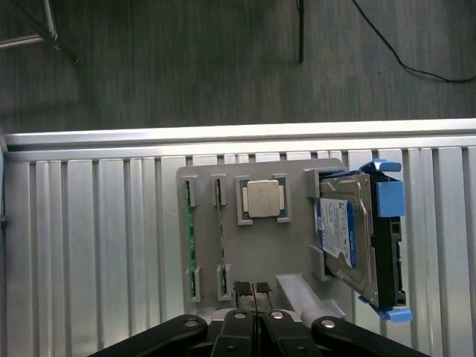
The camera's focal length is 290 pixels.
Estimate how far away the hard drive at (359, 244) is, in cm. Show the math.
Real size ≈ 10.3 cm
Edges: (357, 172), (361, 296)
Apparent size = √((361 - 357)² + (296 - 172)²) = 124 px
Distance = focal length · real size / apparent size = 290 · 10.3 / 124 = 24.1 cm
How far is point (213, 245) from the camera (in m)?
0.36
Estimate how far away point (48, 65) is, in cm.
120.0
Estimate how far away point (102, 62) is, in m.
1.21
